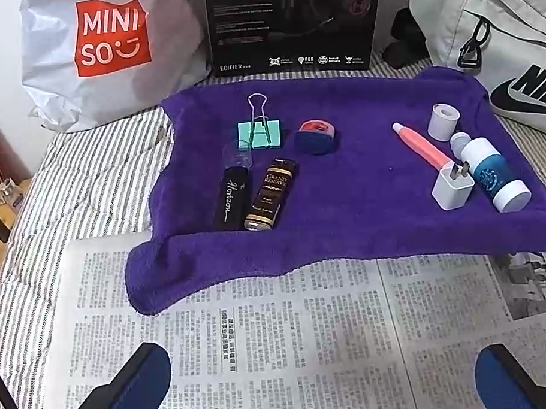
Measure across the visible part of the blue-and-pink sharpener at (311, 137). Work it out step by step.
Physical size ≈ 3.9 cm
Endpoints: (295, 137), (335, 137)
Size in pixels = 335 - 295 = 40 px
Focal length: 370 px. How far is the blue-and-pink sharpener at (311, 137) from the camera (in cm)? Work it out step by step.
Distance from the camera = focal length × physical size / size in pixels = 370 × 3.9 / 40 = 36.1 cm
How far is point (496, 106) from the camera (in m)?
0.40
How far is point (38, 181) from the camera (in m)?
0.33
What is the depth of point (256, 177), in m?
0.33
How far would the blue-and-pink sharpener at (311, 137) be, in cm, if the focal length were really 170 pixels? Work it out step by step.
Distance from the camera = focal length × physical size / size in pixels = 170 × 3.9 / 40 = 16.6 cm
